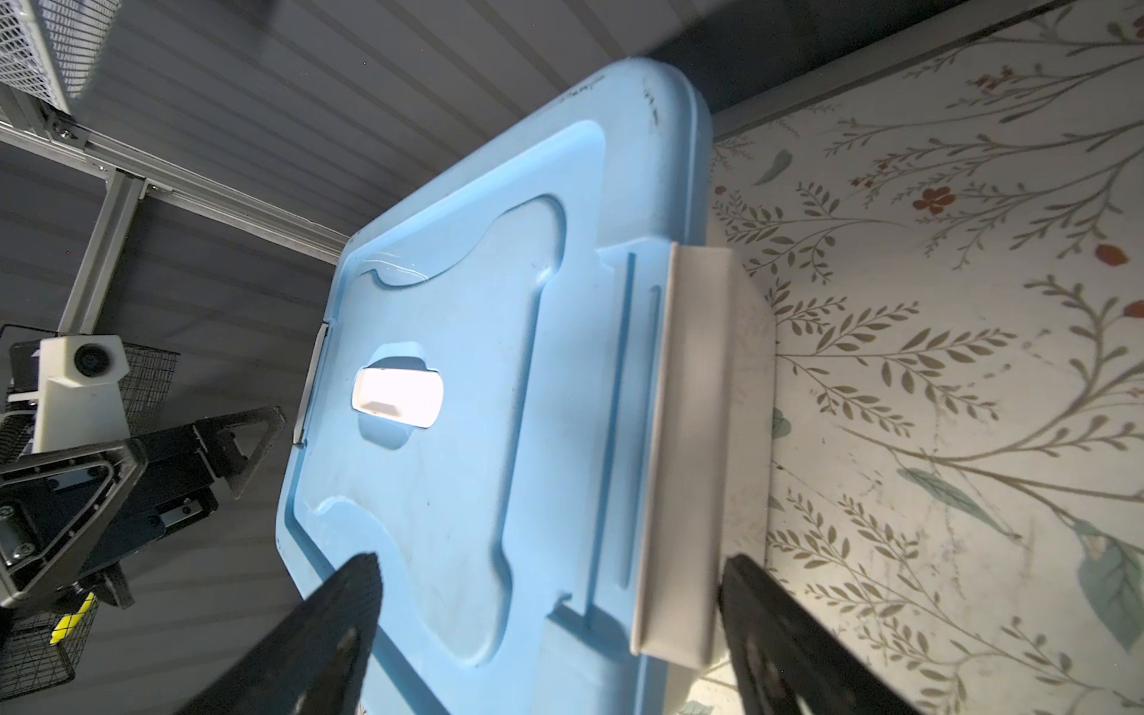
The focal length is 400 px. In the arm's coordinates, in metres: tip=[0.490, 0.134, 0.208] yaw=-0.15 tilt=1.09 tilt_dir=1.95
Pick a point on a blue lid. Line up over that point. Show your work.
Blue lid: pixel (502, 284)
Spot straight below the gripper: (588, 571)
Error right in the image ≈ -0.036 m
Error up in the image ≈ 0.096 m
Image right, in the arm's axes = (cos(yaw), sin(yaw)) = (cos(-0.15), sin(-0.15)) = (0.989, -0.149)
Image up, in the arm's axes = (-sin(yaw), cos(yaw)) = (0.149, 0.989)
Move = error right * image right + error up * image up = -0.036 * (0.989, -0.149) + 0.096 * (0.149, 0.989) = (-0.021, 0.100) m
Goal = tip + move = (0.490, 0.134) + (-0.021, 0.100) = (0.469, 0.234) m
Length of the move = sqrt((-0.021)^2 + 0.100^2) = 0.102 m
Lined up before moving (within 0.02 m)? 0.102 >= 0.02, so no
